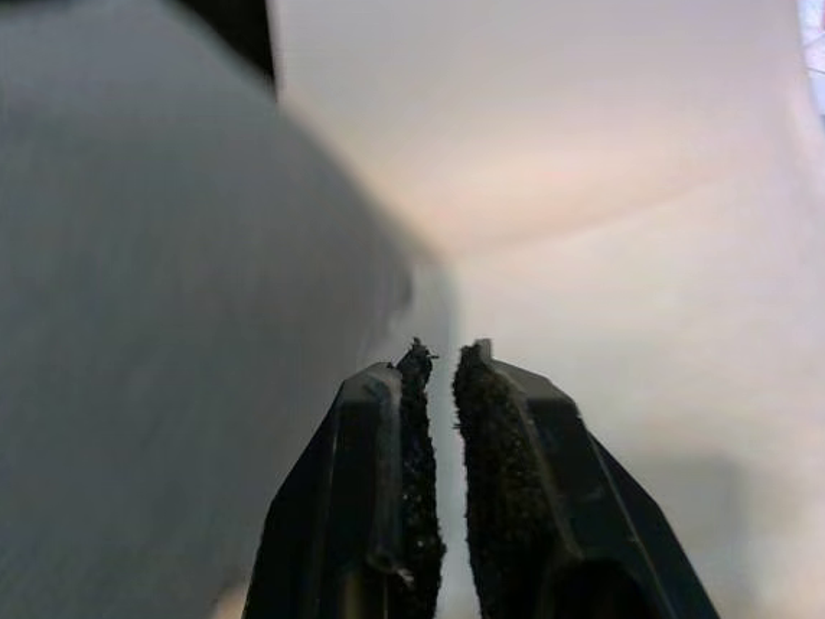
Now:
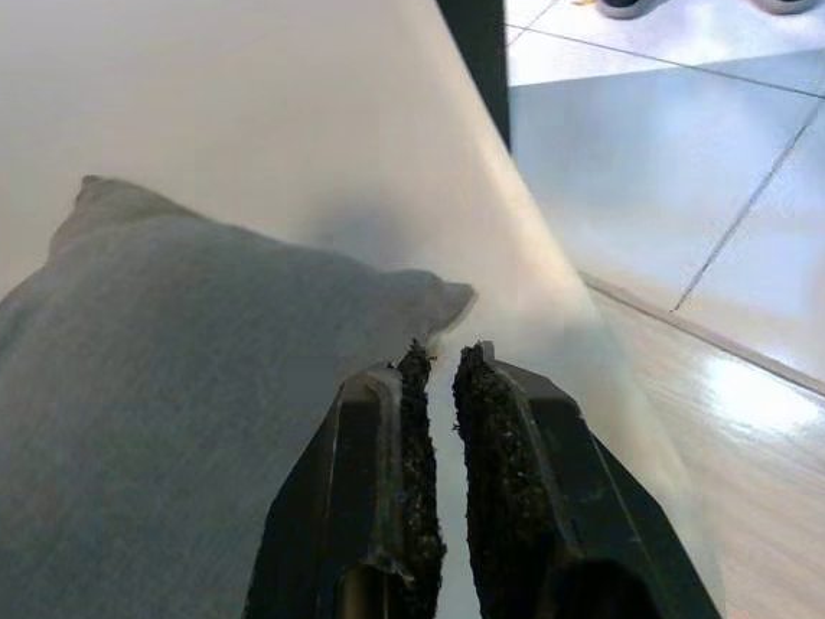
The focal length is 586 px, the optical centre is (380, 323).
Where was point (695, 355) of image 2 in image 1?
out of view
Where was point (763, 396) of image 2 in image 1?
out of view
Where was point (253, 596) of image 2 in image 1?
on the gripper
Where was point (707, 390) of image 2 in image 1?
out of view
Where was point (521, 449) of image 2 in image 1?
on the gripper
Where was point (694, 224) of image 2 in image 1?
out of view
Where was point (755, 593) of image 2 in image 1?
out of view
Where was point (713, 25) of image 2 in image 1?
out of view
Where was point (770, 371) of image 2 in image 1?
out of view
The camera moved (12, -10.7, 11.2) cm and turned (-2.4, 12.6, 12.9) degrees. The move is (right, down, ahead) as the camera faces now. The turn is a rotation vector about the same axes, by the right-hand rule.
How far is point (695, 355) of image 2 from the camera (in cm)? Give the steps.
In image 1: out of view, so can't triangulate
Estimated depth ≈ 71.7 cm
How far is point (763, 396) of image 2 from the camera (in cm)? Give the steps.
In image 1: out of view, so can't triangulate
Estimated depth ≈ 66.9 cm
